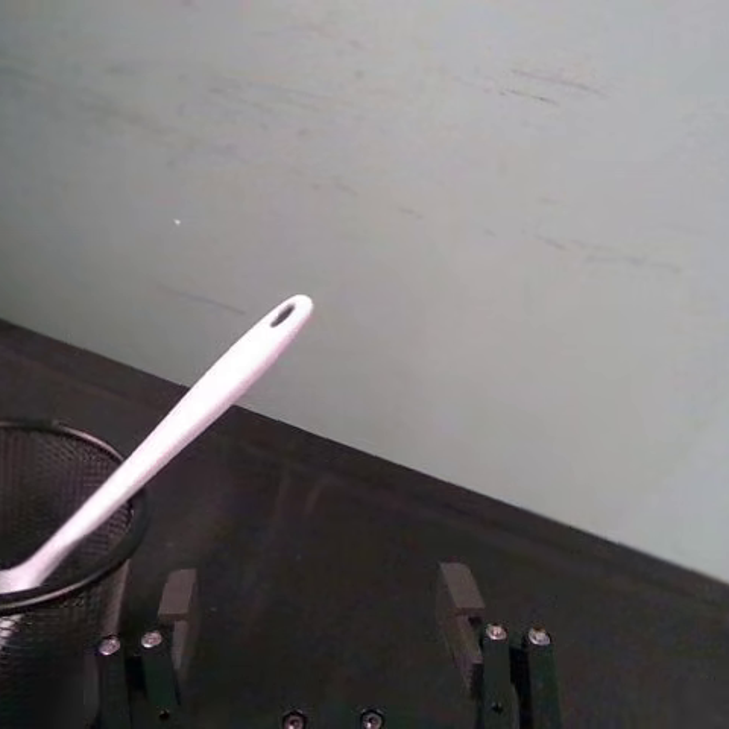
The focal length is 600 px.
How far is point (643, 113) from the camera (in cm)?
56.4
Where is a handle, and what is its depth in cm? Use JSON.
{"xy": [249, 357], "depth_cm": 20.0}
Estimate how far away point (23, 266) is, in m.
0.839
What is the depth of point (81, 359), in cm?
46.4
